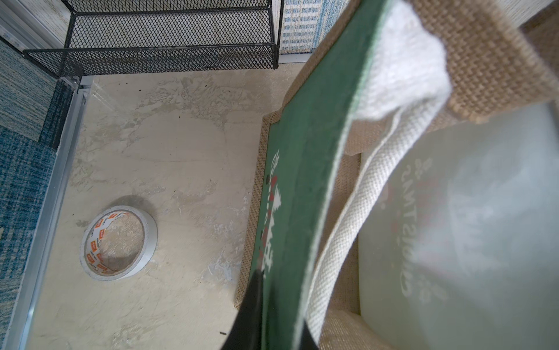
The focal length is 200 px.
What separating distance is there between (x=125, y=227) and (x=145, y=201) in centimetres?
4.3

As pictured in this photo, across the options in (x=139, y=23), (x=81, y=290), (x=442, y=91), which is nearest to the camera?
(x=442, y=91)

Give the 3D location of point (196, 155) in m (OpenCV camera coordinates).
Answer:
(-0.124, -0.022, 0.331)

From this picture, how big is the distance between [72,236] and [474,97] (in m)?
0.44

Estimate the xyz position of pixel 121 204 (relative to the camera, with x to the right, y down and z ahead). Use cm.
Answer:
(-23.2, 5.1, 30.5)

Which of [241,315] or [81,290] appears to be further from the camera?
[81,290]

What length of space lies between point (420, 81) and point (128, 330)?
37.7 centimetres

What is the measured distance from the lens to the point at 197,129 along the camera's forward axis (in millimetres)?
346

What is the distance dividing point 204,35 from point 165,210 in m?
0.30

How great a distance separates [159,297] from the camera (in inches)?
10.52

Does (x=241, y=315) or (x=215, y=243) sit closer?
(x=241, y=315)

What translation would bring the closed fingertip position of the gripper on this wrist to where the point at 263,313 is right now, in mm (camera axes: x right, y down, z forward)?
(-3, -1, -23)

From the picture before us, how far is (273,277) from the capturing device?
7.8 cm

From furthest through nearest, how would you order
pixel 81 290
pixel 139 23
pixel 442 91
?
pixel 139 23, pixel 81 290, pixel 442 91

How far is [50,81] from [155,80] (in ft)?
0.59

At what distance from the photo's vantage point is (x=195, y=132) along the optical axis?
1.129ft

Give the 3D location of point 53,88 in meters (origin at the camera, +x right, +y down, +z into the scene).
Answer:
(-0.400, -0.141, 0.359)

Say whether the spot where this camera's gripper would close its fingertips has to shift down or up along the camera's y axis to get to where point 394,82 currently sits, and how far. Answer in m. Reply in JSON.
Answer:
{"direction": "up", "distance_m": 0.074}

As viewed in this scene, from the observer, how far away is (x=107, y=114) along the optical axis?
35.7 cm

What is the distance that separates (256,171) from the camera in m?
0.32

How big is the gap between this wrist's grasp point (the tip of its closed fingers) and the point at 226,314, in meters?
0.22

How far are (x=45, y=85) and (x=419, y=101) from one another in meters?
0.54

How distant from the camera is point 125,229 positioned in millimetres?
294

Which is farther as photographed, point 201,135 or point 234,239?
point 201,135

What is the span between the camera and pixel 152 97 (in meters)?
0.37

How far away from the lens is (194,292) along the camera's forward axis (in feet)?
0.88

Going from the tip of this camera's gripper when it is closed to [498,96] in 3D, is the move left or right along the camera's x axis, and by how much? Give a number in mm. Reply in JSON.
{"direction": "right", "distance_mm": 70}
